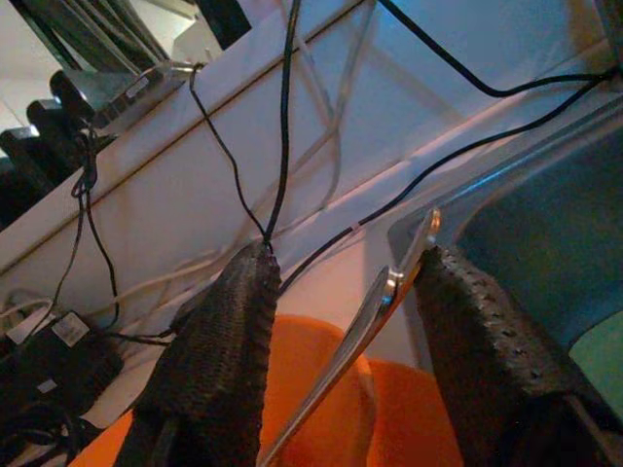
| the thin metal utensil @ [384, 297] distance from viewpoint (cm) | 10 |
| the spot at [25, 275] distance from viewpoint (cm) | 55 |
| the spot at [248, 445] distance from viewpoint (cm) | 7 |
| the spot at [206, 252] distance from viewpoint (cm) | 49 |
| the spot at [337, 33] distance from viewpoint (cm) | 38 |
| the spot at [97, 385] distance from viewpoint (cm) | 49 |
